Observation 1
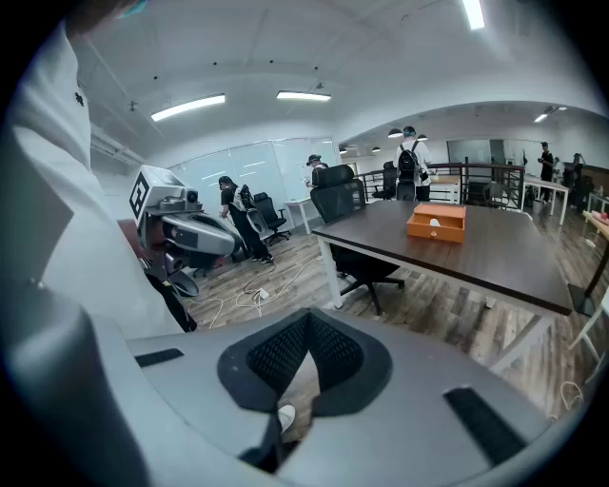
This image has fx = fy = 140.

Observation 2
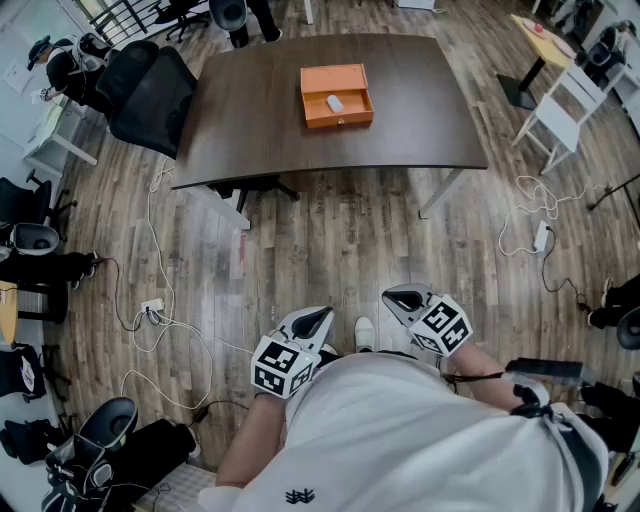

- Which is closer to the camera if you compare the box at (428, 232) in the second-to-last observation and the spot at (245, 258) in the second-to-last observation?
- The box at (428, 232) in the second-to-last observation
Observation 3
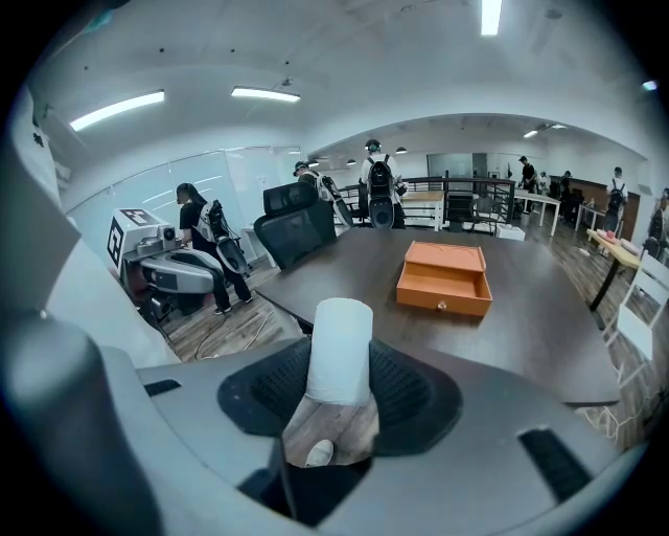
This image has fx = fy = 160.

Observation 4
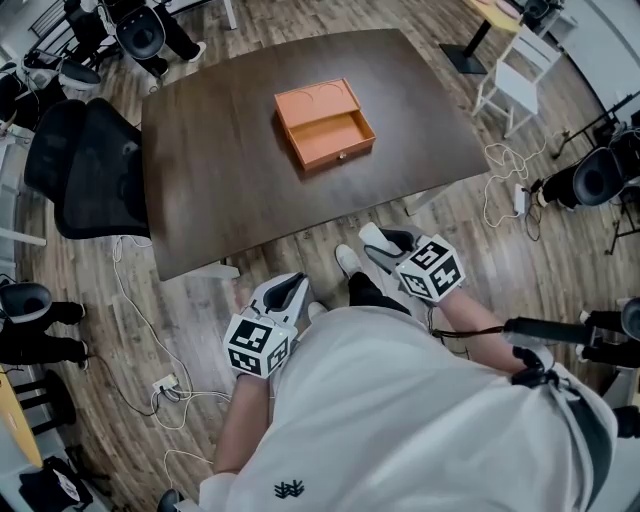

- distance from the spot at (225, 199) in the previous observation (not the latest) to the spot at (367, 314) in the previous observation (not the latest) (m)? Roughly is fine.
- Roughly 3.6 metres
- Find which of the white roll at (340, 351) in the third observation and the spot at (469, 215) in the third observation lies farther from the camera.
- The spot at (469, 215) in the third observation
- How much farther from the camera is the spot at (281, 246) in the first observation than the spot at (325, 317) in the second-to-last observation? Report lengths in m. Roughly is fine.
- 2.8 metres
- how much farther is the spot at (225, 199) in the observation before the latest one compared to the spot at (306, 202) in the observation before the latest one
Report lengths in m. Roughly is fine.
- Roughly 1.7 metres
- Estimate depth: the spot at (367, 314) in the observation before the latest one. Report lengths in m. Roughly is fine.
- Roughly 0.1 metres
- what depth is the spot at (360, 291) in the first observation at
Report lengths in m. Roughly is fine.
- Roughly 1.3 metres
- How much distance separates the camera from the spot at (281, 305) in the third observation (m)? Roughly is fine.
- Roughly 0.5 metres
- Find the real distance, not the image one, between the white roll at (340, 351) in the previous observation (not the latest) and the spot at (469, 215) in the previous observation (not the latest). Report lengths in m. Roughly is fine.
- Roughly 3.5 metres
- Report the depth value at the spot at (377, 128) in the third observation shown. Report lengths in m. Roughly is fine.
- Roughly 2.8 metres
